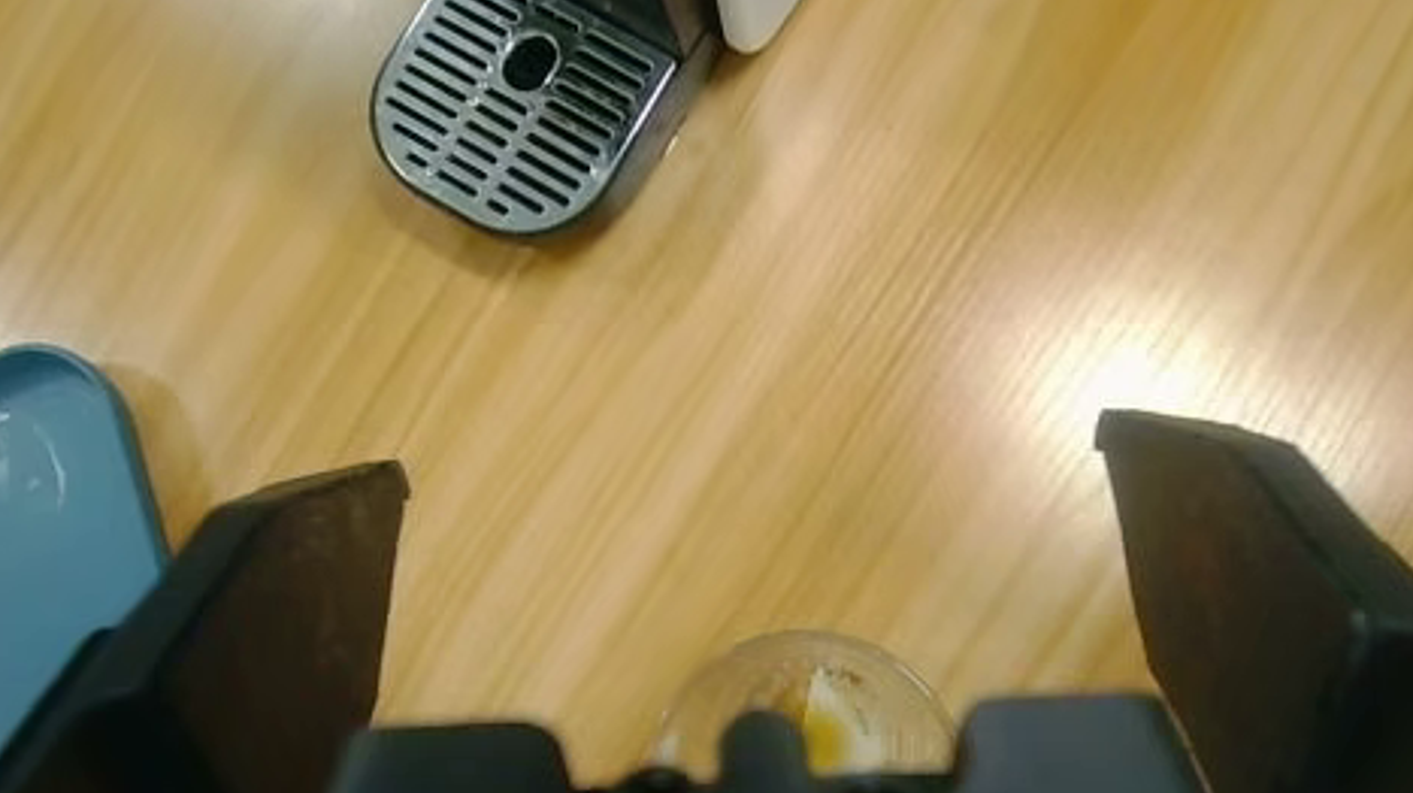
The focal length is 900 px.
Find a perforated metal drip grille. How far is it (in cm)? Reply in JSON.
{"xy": [509, 107], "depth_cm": 27.4}
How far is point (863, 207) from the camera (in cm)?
28.6
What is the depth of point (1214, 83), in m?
0.279
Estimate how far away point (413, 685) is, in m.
0.288
